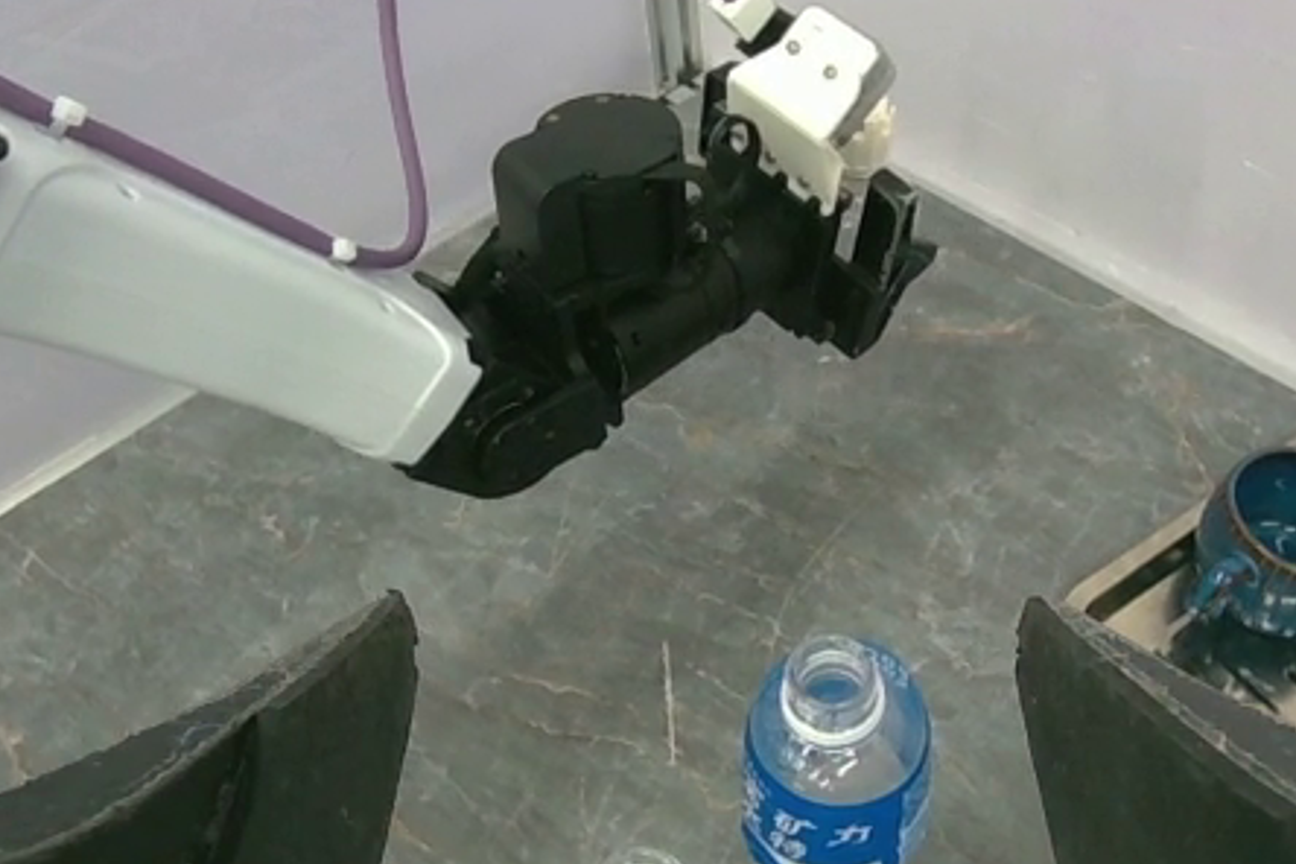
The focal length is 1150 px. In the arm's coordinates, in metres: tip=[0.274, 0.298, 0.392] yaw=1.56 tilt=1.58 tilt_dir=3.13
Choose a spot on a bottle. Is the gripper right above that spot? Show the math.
Bottle: at (836, 769)
Spot straight below the gripper: below the image
Error right in the image ≈ 0.023 m
Error up in the image ≈ 0.075 m
Image right, in the arm's axes = (cos(yaw), sin(yaw)) = (cos(1.56), sin(1.56)) = (0.011, 1.000)
Image up, in the arm's axes = (-sin(yaw), cos(yaw)) = (-1.000, 0.011)
Move = error right × image right + error up × image up = 0.023 × (0.011, 1.000) + 0.075 × (-1.000, 0.011) = (-0.075, 0.024) m
Target = tip + move = (0.274, 0.298) + (-0.075, 0.024) = (0.199, 0.322) m
Distance to move = √((-0.075)² + 0.024²) = 0.079 m
Lined up (within 0.02 m)? 0.079 ≥ 0.02, so no
